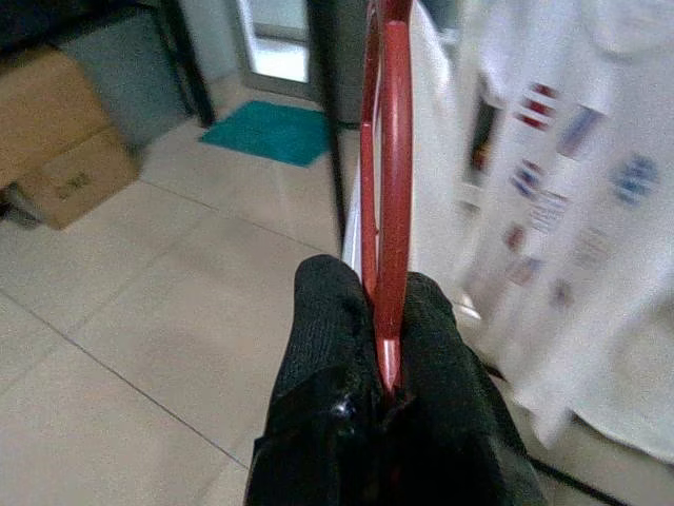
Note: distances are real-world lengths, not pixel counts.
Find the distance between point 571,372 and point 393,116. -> 51.3 centimeters.
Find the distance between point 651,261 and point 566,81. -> 18.5 centimeters.
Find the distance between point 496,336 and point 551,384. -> 14.4 centimeters.
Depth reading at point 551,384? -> 50.6 centimeters.
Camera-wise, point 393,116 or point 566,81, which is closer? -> Point 393,116.
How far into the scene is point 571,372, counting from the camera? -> 48.0 centimeters.
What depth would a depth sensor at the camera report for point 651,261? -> 35.1 centimeters.
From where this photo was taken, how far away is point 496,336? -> 64.7 centimeters.
